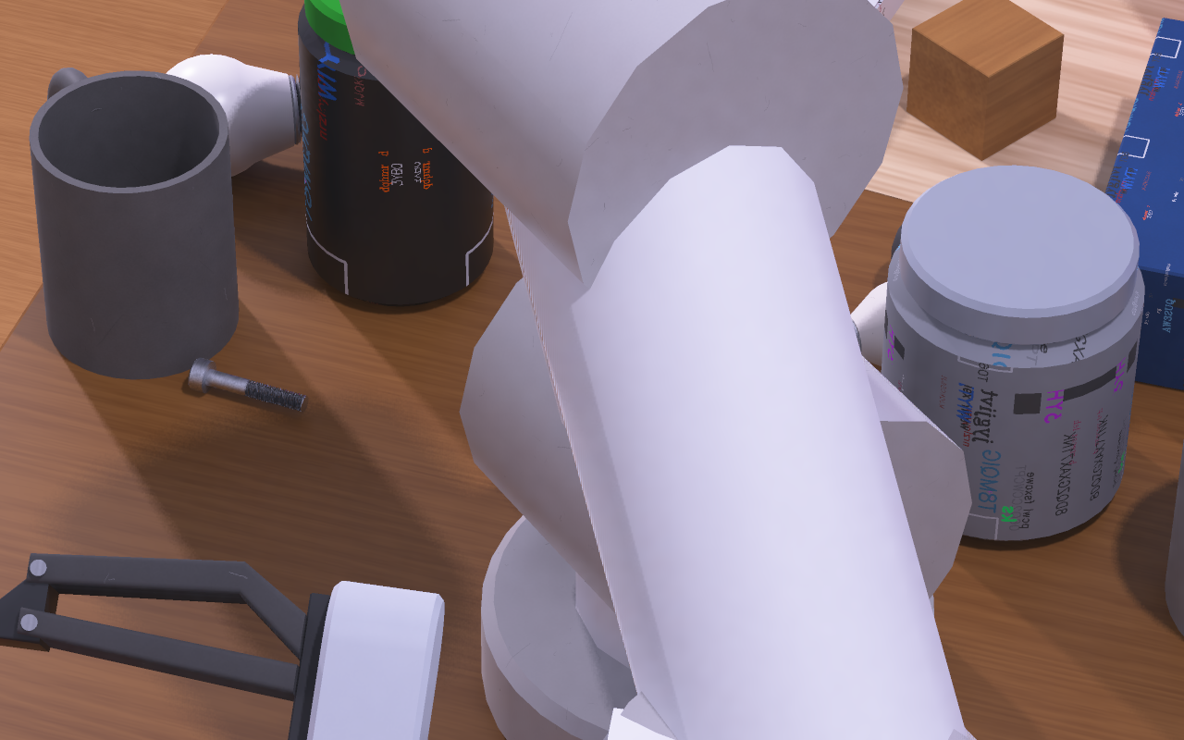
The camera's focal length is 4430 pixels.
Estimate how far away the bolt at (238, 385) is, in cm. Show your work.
Real size ≈ 4.2 cm
Edge pixels: (190, 371), (307, 405)
Apparent size = √((307 - 190)² + (405 - 371)²) = 122 px
Depth = focal length · real size / apparent size = 4430 · 4.2 / 122 = 152.5 cm
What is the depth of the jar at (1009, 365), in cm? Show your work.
Real size ≈ 12.2 cm
Edge pixels: (997, 540), (1024, 166)
Apparent size = √((1024 - 997)² + (540 - 166)²) = 375 px
Depth = focal length · real size / apparent size = 4430 · 12.2 / 375 = 144.1 cm
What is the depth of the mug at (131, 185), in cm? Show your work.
Real size ≈ 10.4 cm
Edge pixels: (125, 71), (142, 378)
Apparent size = √((142 - 125)² + (378 - 71)²) = 307 px
Depth = focal length · real size / apparent size = 4430 · 10.4 / 307 = 150.1 cm
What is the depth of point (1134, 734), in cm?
139.0
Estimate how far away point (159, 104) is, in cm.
151.3
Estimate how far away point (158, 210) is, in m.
1.47
